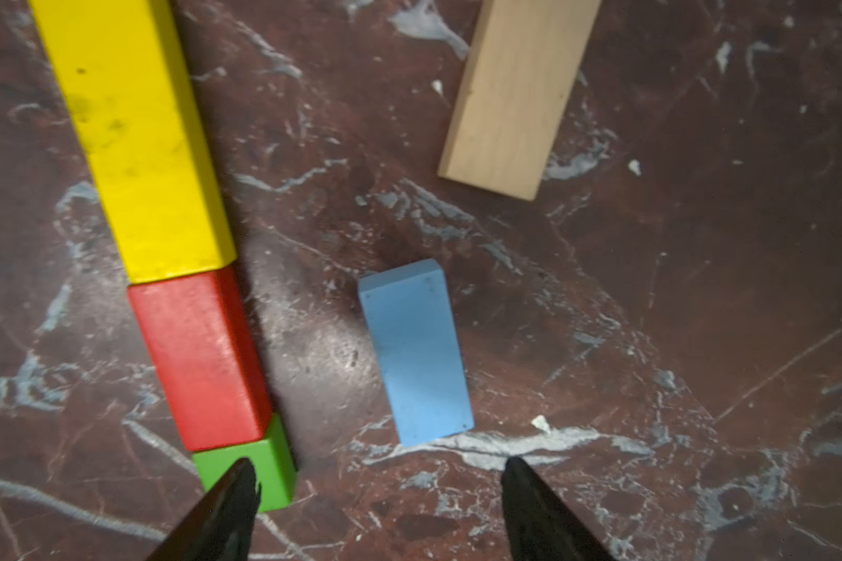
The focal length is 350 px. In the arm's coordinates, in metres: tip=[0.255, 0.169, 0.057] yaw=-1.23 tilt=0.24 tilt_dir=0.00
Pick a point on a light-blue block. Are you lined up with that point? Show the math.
Light-blue block: pixel (416, 354)
Spot straight below the gripper: (370, 379)
Gap right in the picture ≈ 0.015 m
Gap up in the picture ≈ 0.017 m
Picture right, in the arm's axes = (cos(yaw), sin(yaw)) = (cos(-1.23), sin(-1.23)) = (0.334, -0.942)
Picture up, in the arm's axes = (-sin(yaw), cos(yaw)) = (0.942, 0.334)
Move = gap right × picture right + gap up × picture up = 0.015 × (0.334, -0.942) + 0.017 × (0.942, 0.334) = (0.021, -0.008) m
New position = tip + move = (0.255, 0.169) + (0.021, -0.008) = (0.276, 0.161) m
Distance to move = √(0.021² + (-0.008)²) = 0.022 m
Lined up (within 0.02 m)? 0.022 ≥ 0.02, so no
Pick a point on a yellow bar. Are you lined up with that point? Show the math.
Yellow bar: pixel (134, 118)
Spot straight below the gripper: (370, 379)
Gap right in the picture ≈ -0.068 m
Gap up in the picture ≈ 0.088 m
Picture right, in the arm's axes = (cos(yaw), sin(yaw)) = (cos(-1.23), sin(-1.23)) = (0.334, -0.942)
Picture up, in the arm's axes = (-sin(yaw), cos(yaw)) = (0.942, 0.334)
Move = gap right × picture right + gap up × picture up = -0.068 × (0.334, -0.942) + 0.088 × (0.942, 0.334) = (0.060, 0.093) m
New position = tip + move = (0.255, 0.169) + (0.060, 0.093) = (0.315, 0.262) m
Distance to move = √(0.060² + 0.093²) = 0.111 m
Lined up (within 0.02 m)? 0.111 ≥ 0.02, so no
